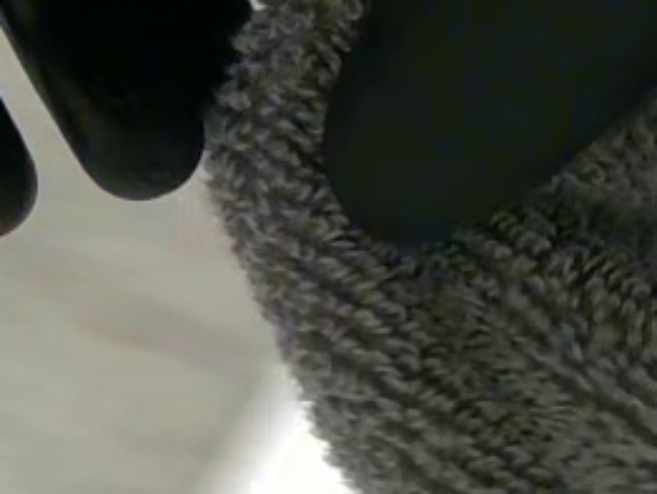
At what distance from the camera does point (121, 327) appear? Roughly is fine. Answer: 24 inches from the camera.
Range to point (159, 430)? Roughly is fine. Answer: 24 inches or so.
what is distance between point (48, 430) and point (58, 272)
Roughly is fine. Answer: Around 4 inches, point to point.
